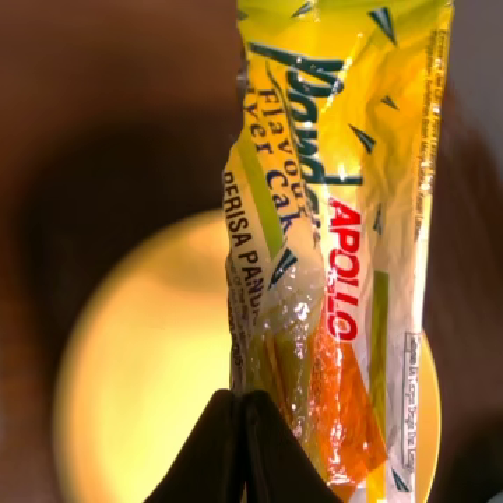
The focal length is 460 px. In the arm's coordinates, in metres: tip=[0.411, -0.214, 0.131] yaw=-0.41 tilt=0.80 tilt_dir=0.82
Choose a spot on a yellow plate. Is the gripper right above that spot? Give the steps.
Yellow plate: pixel (146, 356)
Going straight down, the gripper lands at: (231, 412)
Gap right in the picture ≈ 0.000 m
Gap up in the picture ≈ 0.018 m
Picture right, in the arm's axes = (cos(yaw), sin(yaw)) = (cos(-0.41), sin(-0.41)) = (0.917, -0.399)
Picture up, in the arm's axes = (-sin(yaw), cos(yaw)) = (0.399, 0.917)
Move = gap right * picture right + gap up * picture up = 0.000 * (0.917, -0.399) + 0.018 * (0.399, 0.917) = (0.007, 0.017) m
Target = tip + move = (0.411, -0.214) + (0.007, 0.017) = (0.418, -0.197) m
Length of the move = sqrt(0.007^2 + 0.017^2) = 0.018 m
Lined up (within 0.02 m)? 0.018 < 0.02, so yes
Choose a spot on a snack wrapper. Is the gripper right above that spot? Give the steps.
Snack wrapper: pixel (330, 168)
Going straight down, the gripper lands at: (231, 412)
Gap right in the picture ≈ 0.019 m
Gap up in the picture ≈ 0.053 m
Picture right, in the arm's axes = (cos(yaw), sin(yaw)) = (cos(-0.41), sin(-0.41)) = (0.917, -0.399)
Picture up, in the arm's axes = (-sin(yaw), cos(yaw)) = (0.399, 0.917)
Move = gap right * picture right + gap up * picture up = 0.019 * (0.917, -0.399) + 0.053 * (0.399, 0.917) = (0.039, 0.041) m
Target = tip + move = (0.411, -0.214) + (0.039, 0.041) = (0.450, -0.173) m
Length of the move = sqrt(0.039^2 + 0.041^2) = 0.057 m
Lined up (within 0.02 m)? 0.057 >= 0.02, so no
